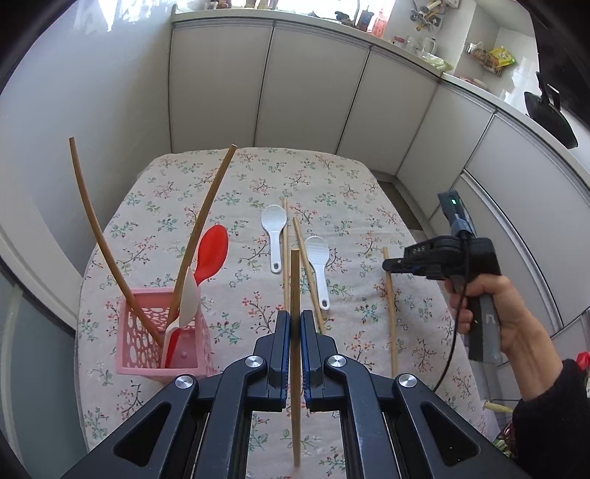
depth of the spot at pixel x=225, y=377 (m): 0.066
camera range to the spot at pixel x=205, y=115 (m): 0.779
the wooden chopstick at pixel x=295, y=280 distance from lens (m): 0.139
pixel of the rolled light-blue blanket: Rolled light-blue blanket not found.
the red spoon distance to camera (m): 0.169
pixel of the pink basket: x=147, y=353
